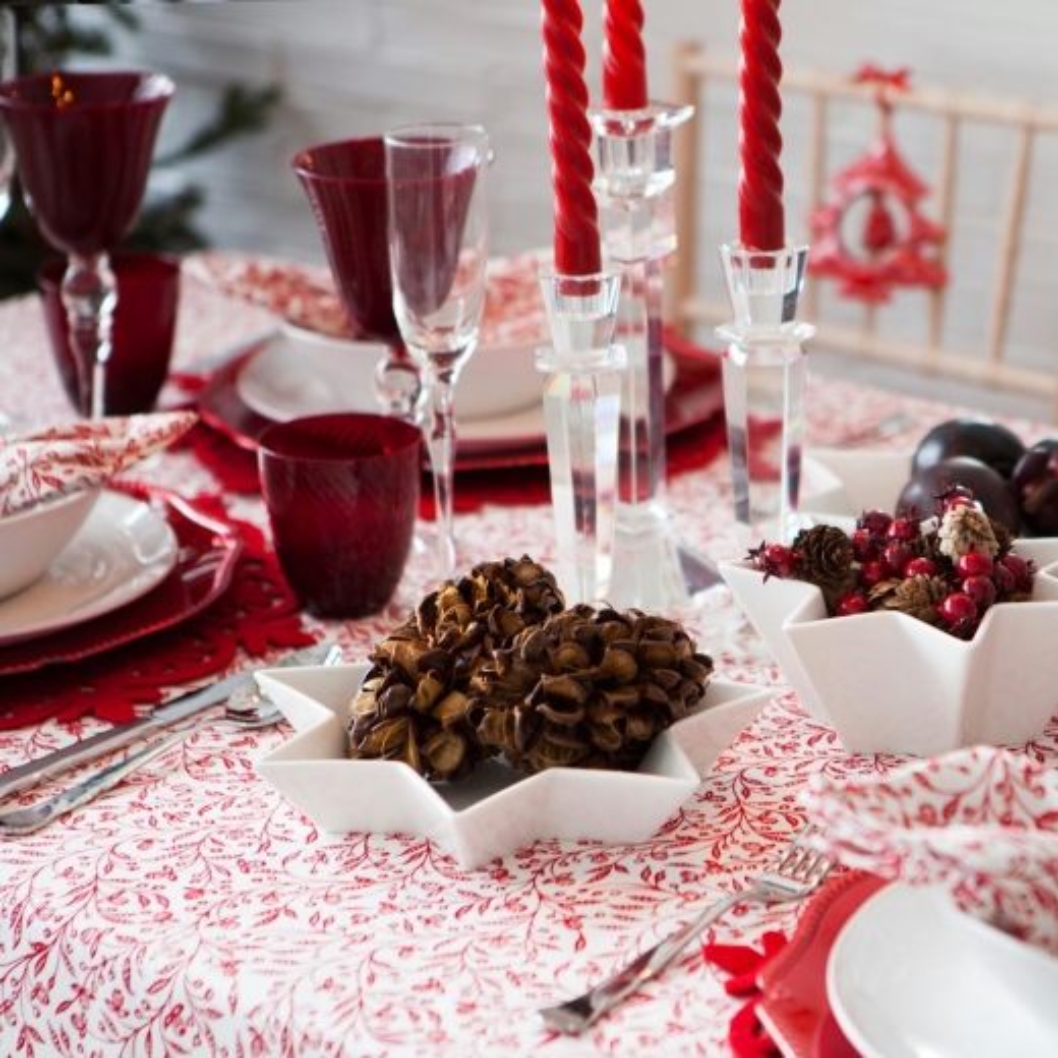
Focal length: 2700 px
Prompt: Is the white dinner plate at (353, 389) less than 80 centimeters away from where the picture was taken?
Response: no

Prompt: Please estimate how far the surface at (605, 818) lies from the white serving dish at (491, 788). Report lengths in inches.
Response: 2.1 inches

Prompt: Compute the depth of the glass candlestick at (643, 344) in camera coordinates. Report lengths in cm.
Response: 132.0 centimeters

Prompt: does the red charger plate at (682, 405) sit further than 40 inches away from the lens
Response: yes

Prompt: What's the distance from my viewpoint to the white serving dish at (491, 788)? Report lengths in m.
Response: 1.091 meters

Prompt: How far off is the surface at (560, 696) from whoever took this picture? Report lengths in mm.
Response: 1065 millimeters

